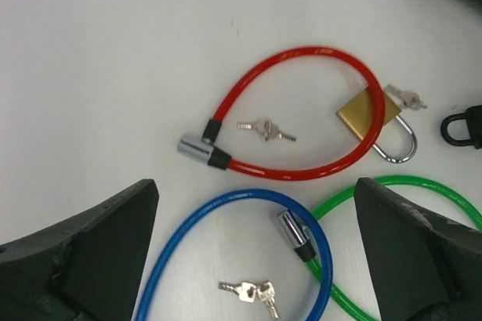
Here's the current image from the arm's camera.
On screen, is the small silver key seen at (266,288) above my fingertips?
No.
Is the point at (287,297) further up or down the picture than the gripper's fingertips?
Down.
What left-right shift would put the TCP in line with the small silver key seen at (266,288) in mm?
Right: 8mm.
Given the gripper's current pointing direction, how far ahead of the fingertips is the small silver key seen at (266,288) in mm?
31mm.
